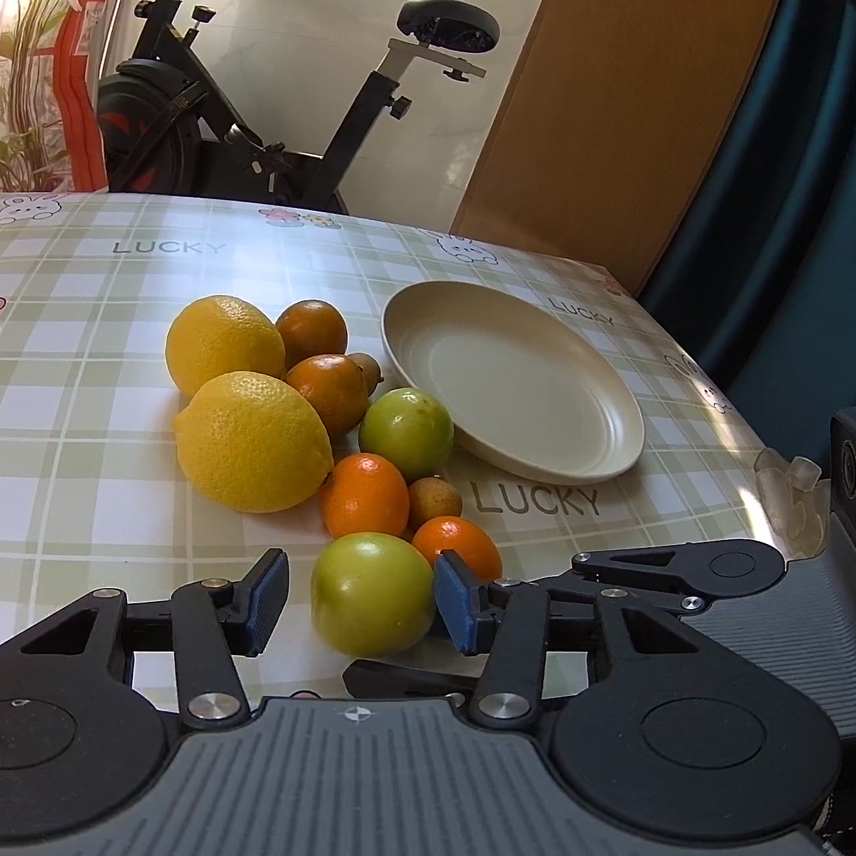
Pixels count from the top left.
1. Any idea how wide the lemon at pixel (253, 441) is, in mm?
59 mm
2. Compute the depth of the lemon at pixel (253, 441) in camera coordinates. Use mm.
175 mm
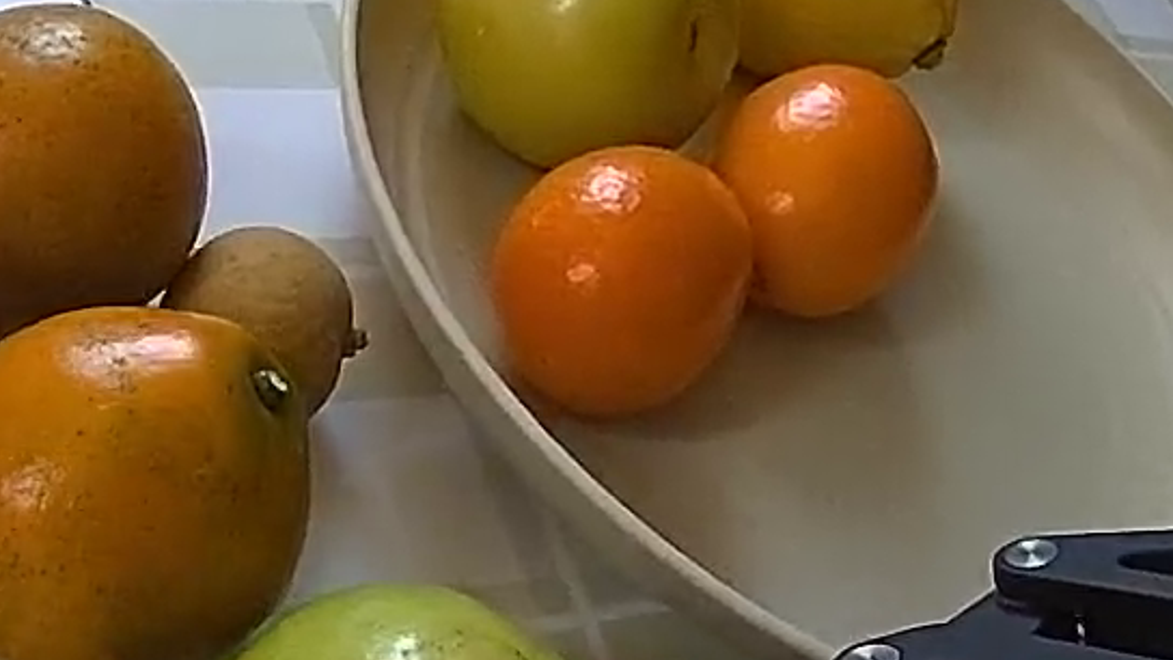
3. Any idea how wide the small orange at pixel (628, 246) is, in mm?
38 mm
4. Compute the depth of the small orange at pixel (628, 246) in camera coordinates. Use mm.
213 mm
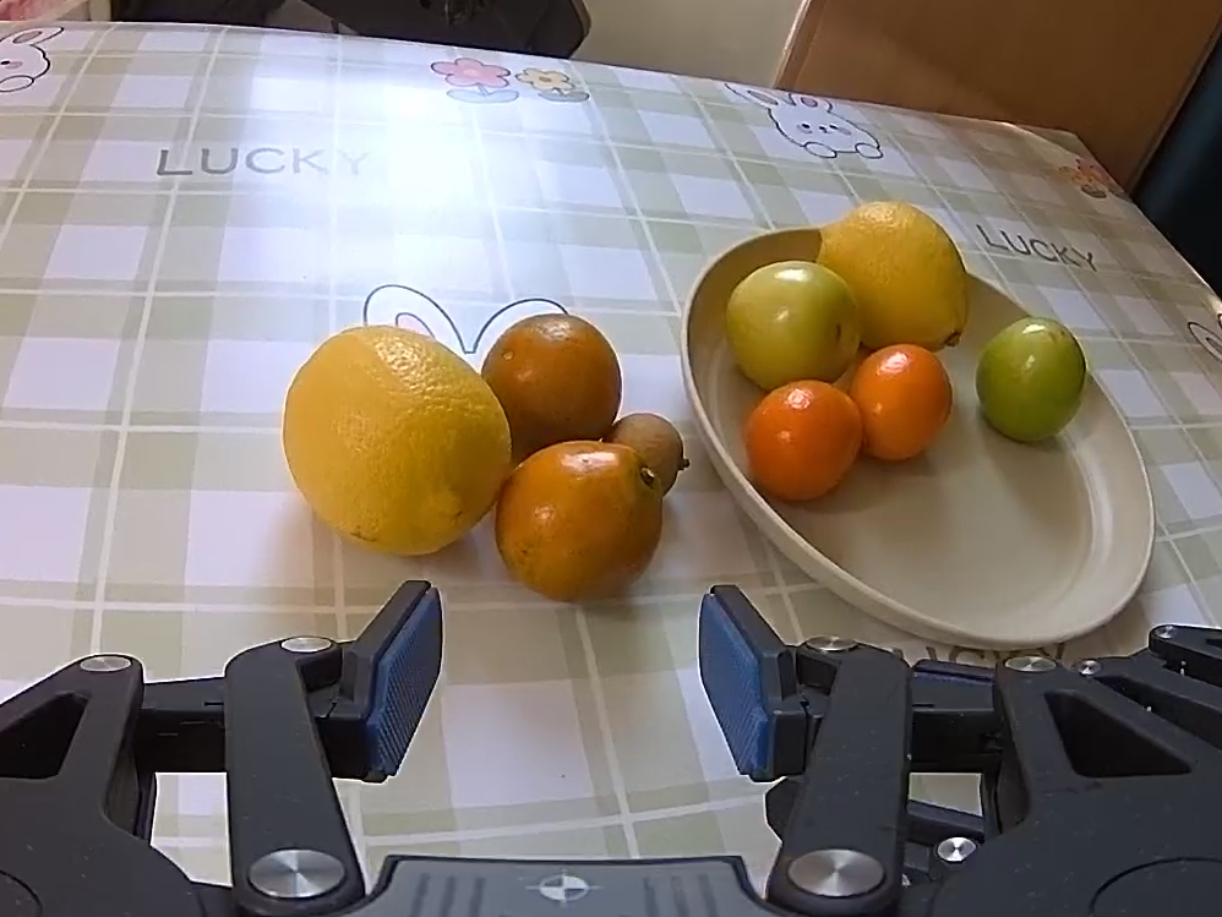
5. Compute the depth of the lemon at pixel (397, 436) in camera coordinates. Use mm.
215 mm
